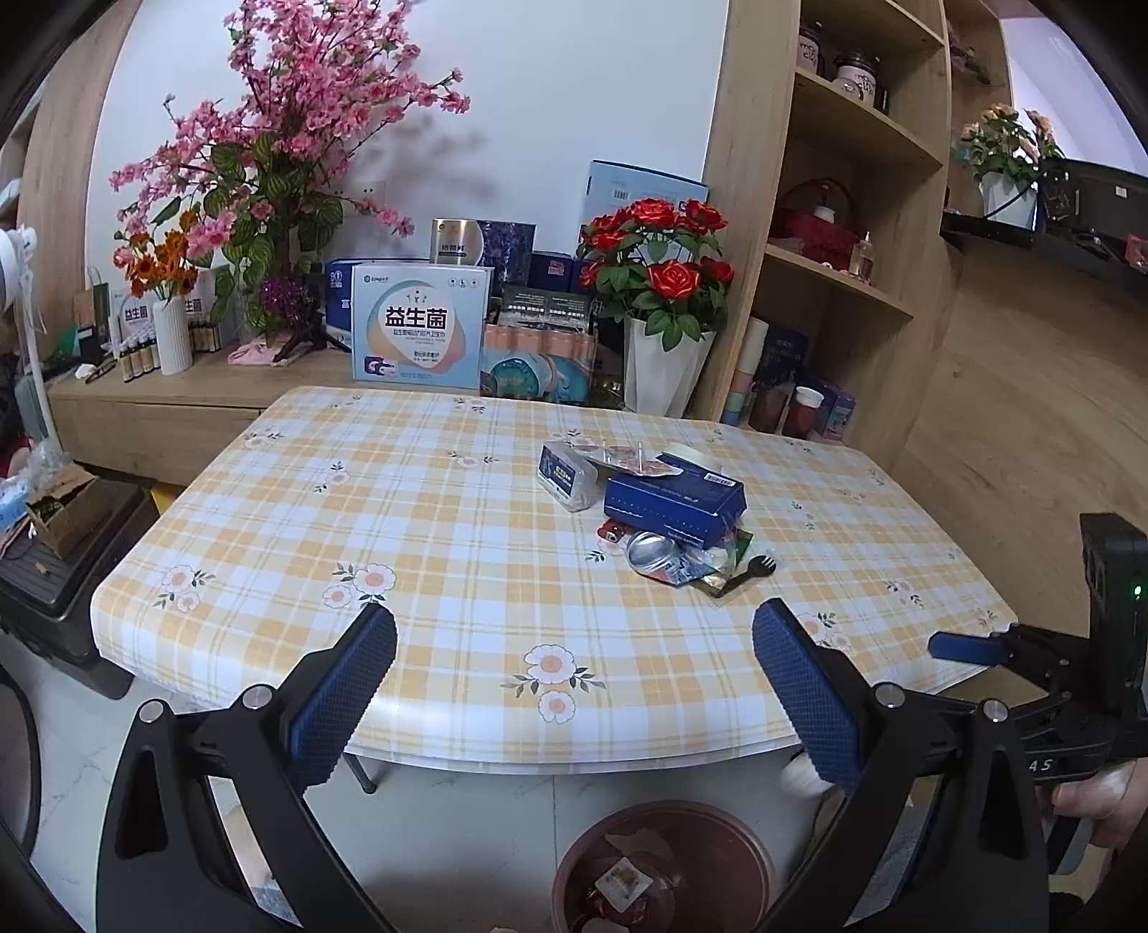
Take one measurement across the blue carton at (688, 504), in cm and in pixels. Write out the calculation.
Physical size ≈ 13.6 cm
Edge pixels: (611, 477), (737, 522)
Size in pixels = √((737 - 611)² + (522 - 477)²) = 134 px
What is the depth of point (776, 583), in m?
0.437
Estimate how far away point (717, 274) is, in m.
0.705
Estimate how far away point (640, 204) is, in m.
0.611
